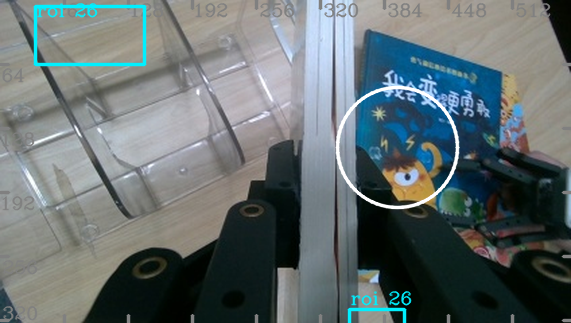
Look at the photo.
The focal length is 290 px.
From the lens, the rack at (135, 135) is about 0.292 m away.
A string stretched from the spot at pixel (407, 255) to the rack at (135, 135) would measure 0.293 m.
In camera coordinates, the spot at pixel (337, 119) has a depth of 0.086 m.
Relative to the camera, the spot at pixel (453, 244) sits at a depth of 0.063 m.
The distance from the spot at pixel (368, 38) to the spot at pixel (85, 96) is 0.312 m.
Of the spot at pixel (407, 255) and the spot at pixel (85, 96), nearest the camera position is the spot at pixel (407, 255).
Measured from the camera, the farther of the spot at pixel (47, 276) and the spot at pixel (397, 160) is the spot at pixel (397, 160).
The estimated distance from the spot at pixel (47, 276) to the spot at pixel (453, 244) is 0.333 m.
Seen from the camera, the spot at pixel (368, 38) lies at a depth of 0.347 m.
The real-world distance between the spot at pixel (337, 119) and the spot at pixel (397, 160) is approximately 0.283 m.
